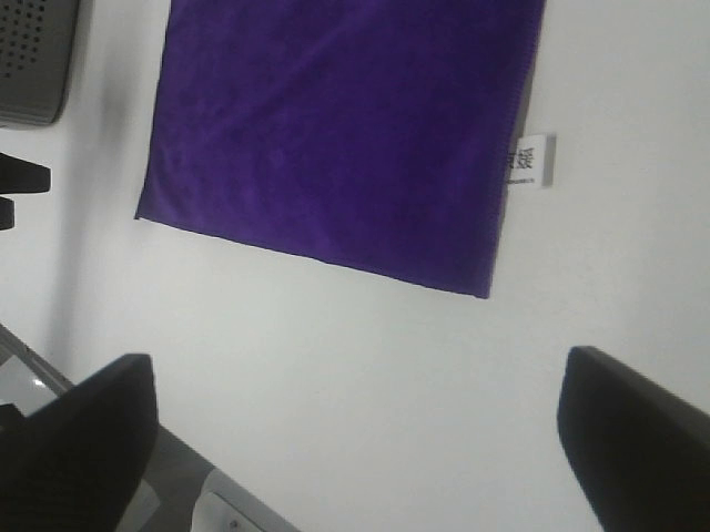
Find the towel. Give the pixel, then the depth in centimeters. (345, 133), 33.6 cm
